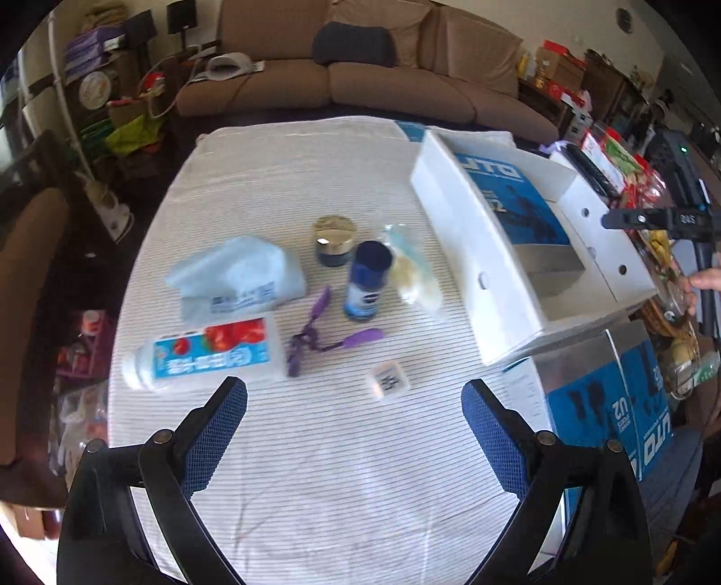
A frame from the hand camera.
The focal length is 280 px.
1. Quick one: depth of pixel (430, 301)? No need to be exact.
26 cm
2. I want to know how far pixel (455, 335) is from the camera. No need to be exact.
29 cm
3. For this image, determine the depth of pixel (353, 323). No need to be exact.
28 cm
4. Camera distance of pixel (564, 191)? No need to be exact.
45 cm
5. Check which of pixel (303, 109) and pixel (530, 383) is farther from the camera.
pixel (303, 109)
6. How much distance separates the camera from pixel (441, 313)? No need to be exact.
30 cm
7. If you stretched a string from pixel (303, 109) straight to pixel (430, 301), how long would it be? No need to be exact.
96 cm
